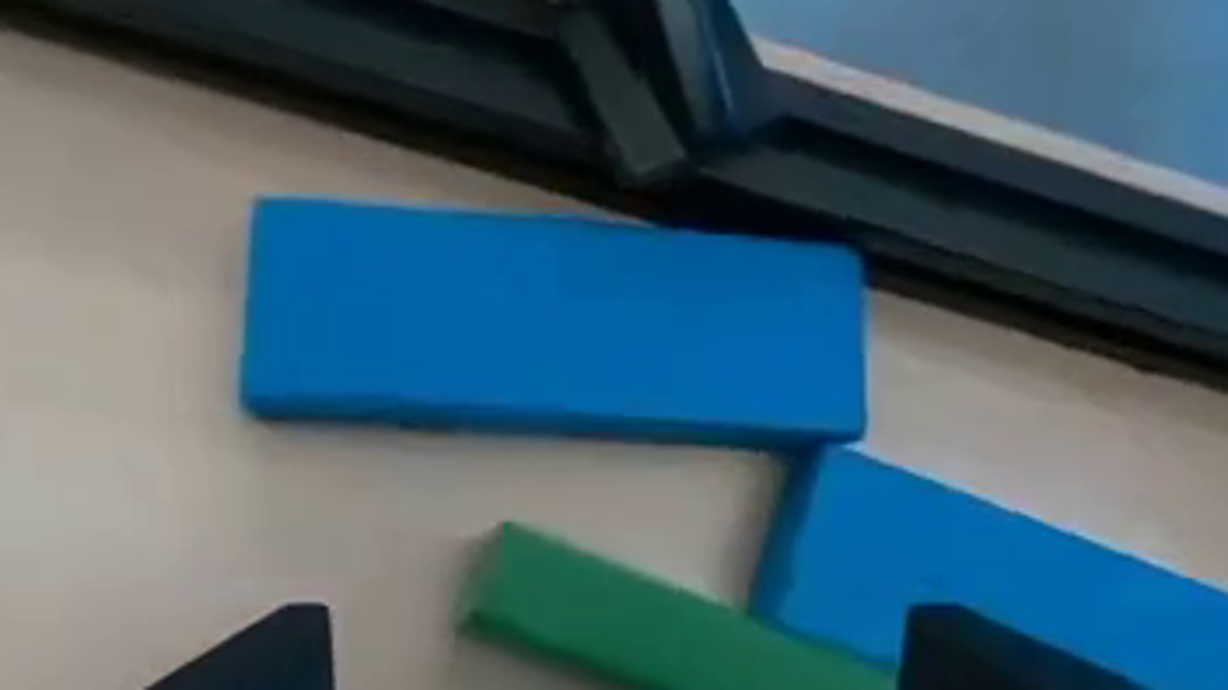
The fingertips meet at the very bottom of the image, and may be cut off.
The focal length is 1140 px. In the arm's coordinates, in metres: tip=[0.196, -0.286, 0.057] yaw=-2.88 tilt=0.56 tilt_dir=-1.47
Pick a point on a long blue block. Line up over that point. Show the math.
Long blue block: at (554, 323)
Where the gripper would land: (529, 680)
Error right in the picture ≈ 0.002 m
Error up in the picture ≈ 0.053 m
Picture right, in the arm's axes = (cos(yaw), sin(yaw)) = (cos(-2.88), sin(-2.88)) = (-0.966, -0.259)
Picture up, in the arm's axes = (-sin(yaw), cos(yaw)) = (0.259, -0.966)
Move = error right · picture right + error up · picture up = 0.002 · (-0.966, -0.259) + 0.053 · (0.259, -0.966) = (0.012, -0.052) m
Target = tip + move = (0.196, -0.286) + (0.012, -0.052) = (0.208, -0.338) m
Distance to move = √(0.012² + (-0.052)²) = 0.053 m
Already lined up (within 0.02 m)? 0.053 ≥ 0.02, so no
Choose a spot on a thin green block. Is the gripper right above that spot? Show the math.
Thin green block: at (683, 656)
Where the gripper would land: (529, 680)
Error right in the picture ≈ 0.022 m
Error up in the picture ≈ 0.004 m
Picture right, in the arm's axes = (cos(yaw), sin(yaw)) = (cos(-2.88), sin(-2.88)) = (-0.966, -0.259)
Picture up, in the arm's axes = (-sin(yaw), cos(yaw)) = (0.259, -0.966)
Move = error right · picture right + error up · picture up = 0.022 · (-0.966, -0.259) + 0.004 · (0.259, -0.966) = (-0.020, -0.010) m
Target = tip + move = (0.196, -0.286) + (-0.020, -0.010) = (0.176, -0.296) m
Distance to move = √((-0.020)² + (-0.010)²) = 0.022 m
Lined up (within 0.02 m)? 0.022 ≥ 0.02, so no
